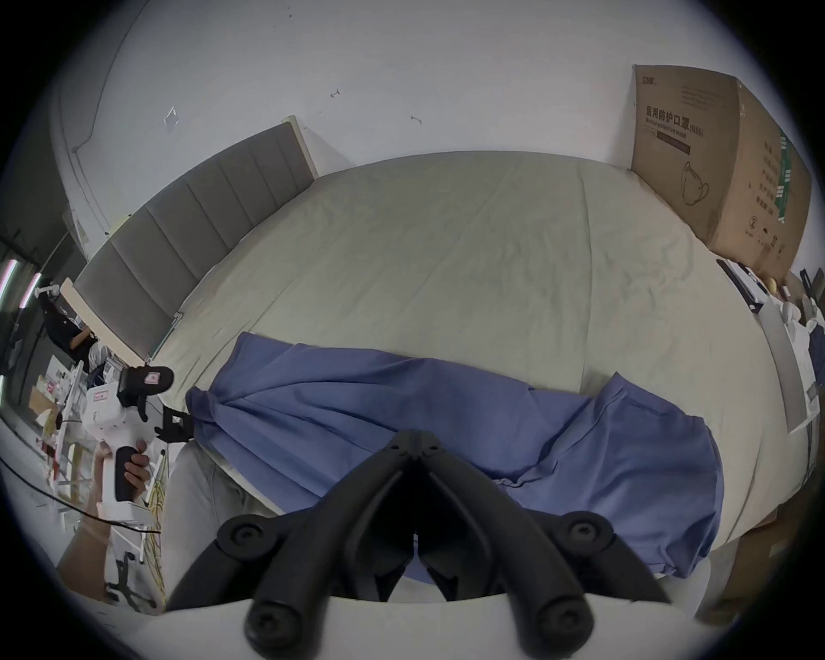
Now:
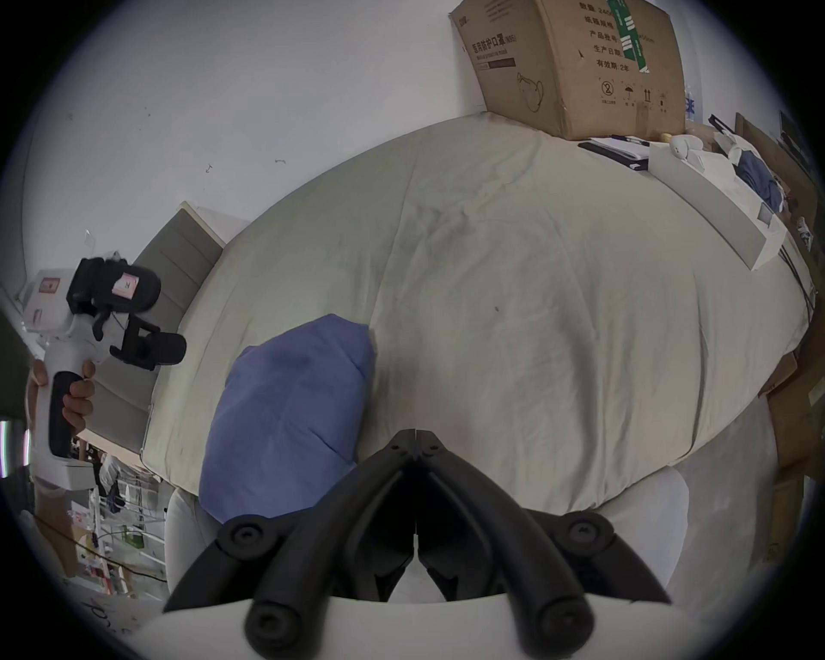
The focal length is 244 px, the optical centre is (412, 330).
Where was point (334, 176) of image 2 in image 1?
[476, 162]
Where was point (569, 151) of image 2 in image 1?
[713, 266]
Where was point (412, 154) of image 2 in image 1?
[574, 184]
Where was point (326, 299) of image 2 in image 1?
[516, 315]
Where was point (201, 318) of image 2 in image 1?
[281, 244]
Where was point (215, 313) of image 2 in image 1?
[307, 248]
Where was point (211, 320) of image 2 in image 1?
[299, 253]
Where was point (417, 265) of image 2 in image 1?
[619, 329]
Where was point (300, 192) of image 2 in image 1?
[430, 160]
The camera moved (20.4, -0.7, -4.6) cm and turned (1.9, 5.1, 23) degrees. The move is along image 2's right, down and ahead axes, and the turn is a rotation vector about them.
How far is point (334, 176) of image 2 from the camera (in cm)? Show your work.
Match in image 1: (476, 162)
Lens distortion: too large to triangulate
Depth by eye ≈ 74.6 cm
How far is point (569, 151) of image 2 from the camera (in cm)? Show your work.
Match in image 1: (713, 266)
Lens distortion: too large to triangulate
Depth by eye ≈ 34.1 cm
